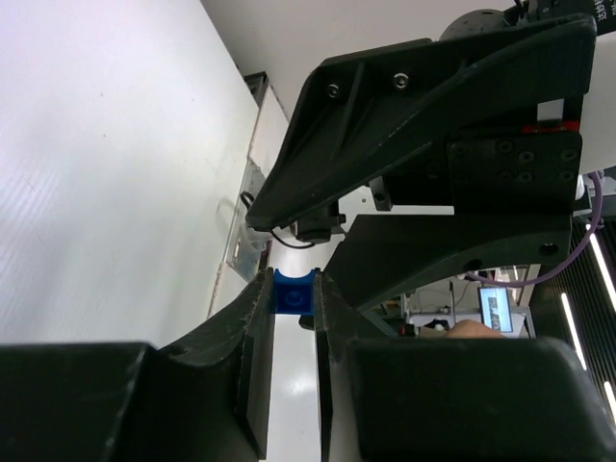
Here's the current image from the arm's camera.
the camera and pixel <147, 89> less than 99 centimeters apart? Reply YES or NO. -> YES.
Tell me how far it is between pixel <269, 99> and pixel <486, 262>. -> Best guess: 0.654 meters.
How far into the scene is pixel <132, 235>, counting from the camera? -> 0.390 meters, roughly.
